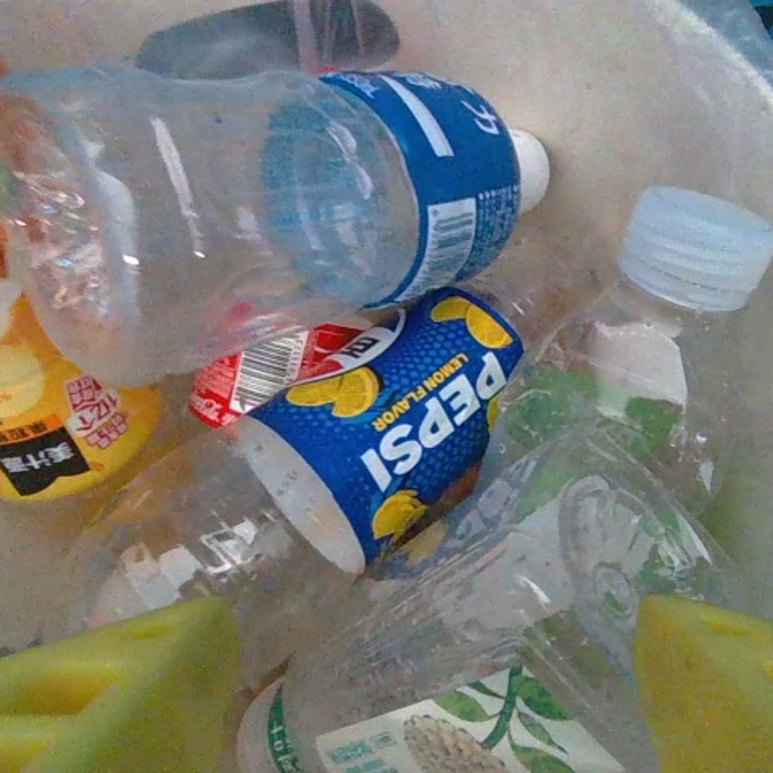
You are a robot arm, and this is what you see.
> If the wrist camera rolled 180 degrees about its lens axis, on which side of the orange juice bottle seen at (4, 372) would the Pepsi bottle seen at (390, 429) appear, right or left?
Left.
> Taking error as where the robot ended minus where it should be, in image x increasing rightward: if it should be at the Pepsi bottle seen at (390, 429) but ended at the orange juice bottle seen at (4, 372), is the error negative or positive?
Negative.
